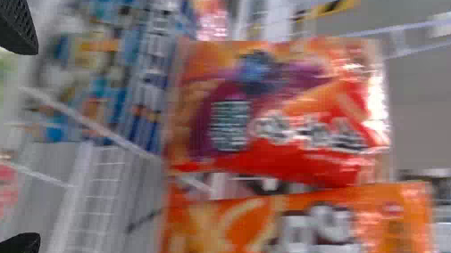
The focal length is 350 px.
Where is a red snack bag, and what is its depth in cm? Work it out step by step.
Location: (291, 110)
Endpoints: (172, 99), (386, 116)
Size in pixels = √((386 − 172)² + (116 − 99)²) = 215 px
Physical size ≈ 19.6 cm
Distance from the camera = focal length × physical size / size in pixels = 350 × 19.6 / 215 = 31.9 cm
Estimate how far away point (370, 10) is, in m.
1.822
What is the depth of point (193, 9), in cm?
44.5
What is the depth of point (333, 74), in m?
0.321
